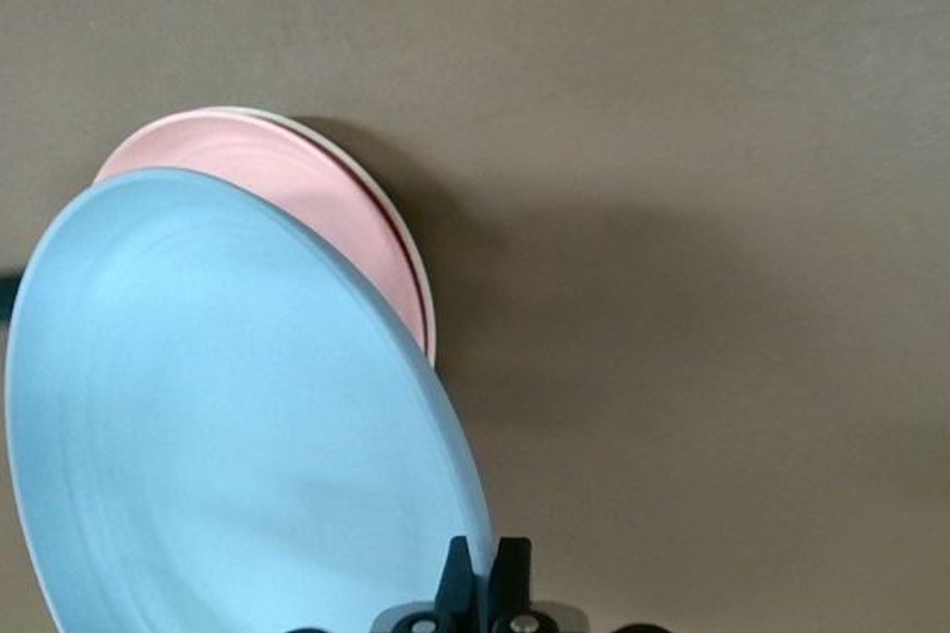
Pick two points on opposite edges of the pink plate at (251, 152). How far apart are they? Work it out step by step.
True size ≈ 14.0 cm
Opposite edges: (148, 126), (424, 274)
Size in pixels = √((424 - 148)² + (274 - 126)²) = 313 px
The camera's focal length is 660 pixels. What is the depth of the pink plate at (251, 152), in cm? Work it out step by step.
Distance = focal length × true size / size in pixels = 660 × 14.0 / 313 = 29.5 cm
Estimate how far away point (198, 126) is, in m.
0.284
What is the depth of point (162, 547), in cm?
22.6
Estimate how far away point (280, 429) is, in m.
0.194
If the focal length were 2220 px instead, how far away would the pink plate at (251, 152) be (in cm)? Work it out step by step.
Distance = focal length × true size / size in pixels = 2220 × 14.0 / 313 = 99.3 cm
